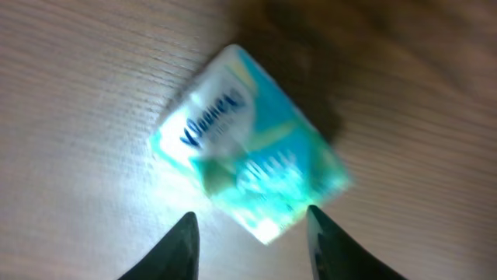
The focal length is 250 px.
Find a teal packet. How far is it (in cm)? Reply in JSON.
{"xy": [237, 139], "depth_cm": 10.1}
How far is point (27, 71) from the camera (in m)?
0.11
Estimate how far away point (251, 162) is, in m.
0.10
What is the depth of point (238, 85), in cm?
9.8
